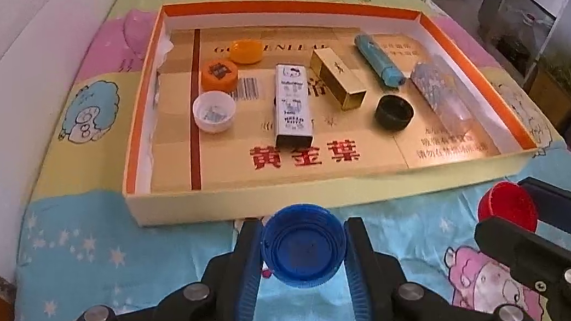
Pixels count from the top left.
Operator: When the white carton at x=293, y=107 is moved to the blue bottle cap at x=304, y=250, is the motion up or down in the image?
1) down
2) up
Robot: 1
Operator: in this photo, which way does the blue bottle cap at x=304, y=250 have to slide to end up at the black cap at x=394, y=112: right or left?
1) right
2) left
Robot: 1
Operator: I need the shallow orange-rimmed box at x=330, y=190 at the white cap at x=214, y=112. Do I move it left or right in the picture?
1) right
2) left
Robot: 2
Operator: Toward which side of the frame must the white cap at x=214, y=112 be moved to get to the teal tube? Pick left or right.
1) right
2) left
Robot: 1
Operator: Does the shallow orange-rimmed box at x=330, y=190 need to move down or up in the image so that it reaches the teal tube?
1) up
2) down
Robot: 1
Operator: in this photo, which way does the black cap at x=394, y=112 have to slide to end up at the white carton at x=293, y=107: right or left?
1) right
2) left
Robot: 2
